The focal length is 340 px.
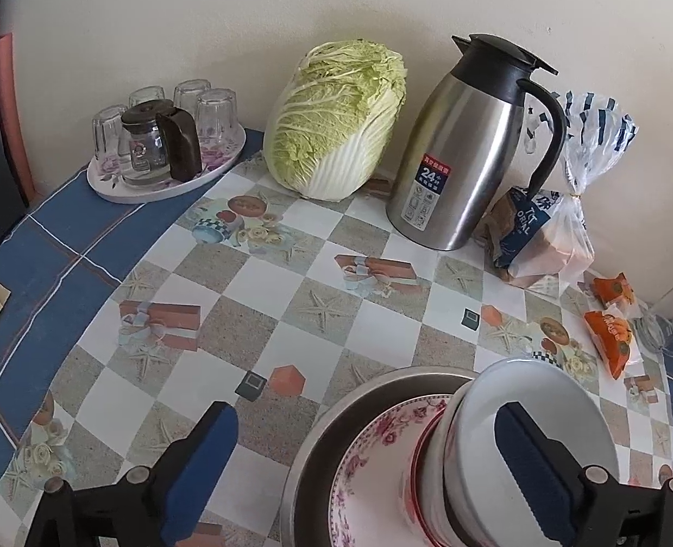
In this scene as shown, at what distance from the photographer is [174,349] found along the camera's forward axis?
0.909 feet

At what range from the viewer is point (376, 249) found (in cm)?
40.2

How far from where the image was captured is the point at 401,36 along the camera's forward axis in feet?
1.23

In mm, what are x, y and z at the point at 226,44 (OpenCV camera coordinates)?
(-195, -399, 453)

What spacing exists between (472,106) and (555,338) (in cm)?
30.1

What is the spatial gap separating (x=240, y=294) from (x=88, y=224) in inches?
10.42

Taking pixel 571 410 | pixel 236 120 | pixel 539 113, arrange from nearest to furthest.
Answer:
pixel 571 410
pixel 539 113
pixel 236 120

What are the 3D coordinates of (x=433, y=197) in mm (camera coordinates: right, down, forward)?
(112, -91, 374)

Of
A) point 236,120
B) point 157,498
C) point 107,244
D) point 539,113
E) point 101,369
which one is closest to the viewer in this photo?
point 157,498

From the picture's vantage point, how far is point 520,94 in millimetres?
281

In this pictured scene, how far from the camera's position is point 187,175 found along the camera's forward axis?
0.41m

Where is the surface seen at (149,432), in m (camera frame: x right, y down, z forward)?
(-0.160, 0.126, 0.224)

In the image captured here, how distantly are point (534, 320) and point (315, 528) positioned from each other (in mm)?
357

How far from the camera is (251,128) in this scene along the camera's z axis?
0.56 meters

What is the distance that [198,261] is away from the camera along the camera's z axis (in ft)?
1.14

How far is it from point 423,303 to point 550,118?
26.4 cm

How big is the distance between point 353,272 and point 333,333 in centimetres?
8.2

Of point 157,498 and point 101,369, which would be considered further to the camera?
point 101,369

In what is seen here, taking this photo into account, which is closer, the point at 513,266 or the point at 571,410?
the point at 571,410

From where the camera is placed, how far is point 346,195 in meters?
0.42

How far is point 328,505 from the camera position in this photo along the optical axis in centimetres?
16.5

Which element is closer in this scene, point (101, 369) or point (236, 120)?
point (101, 369)

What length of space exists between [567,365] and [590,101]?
0.33 meters
